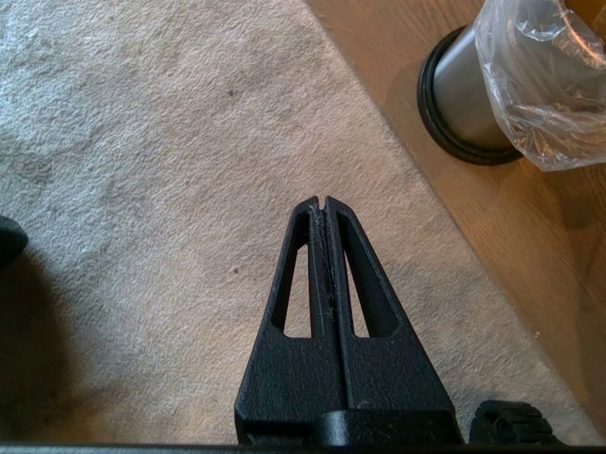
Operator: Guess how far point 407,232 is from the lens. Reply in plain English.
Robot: The estimated depth of point 407,232 from the camera is 67.4 centimeters.
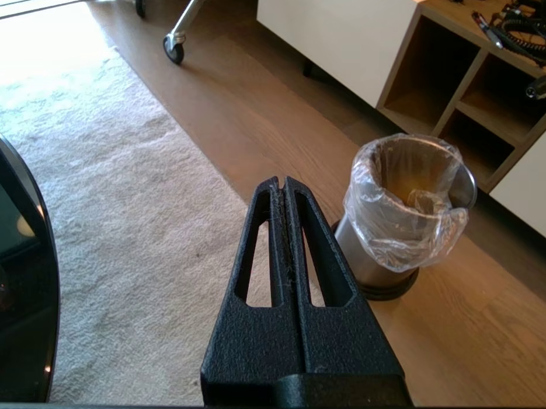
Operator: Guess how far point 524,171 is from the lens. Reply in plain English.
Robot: The estimated depth of point 524,171 from the camera is 87.8 centimeters.
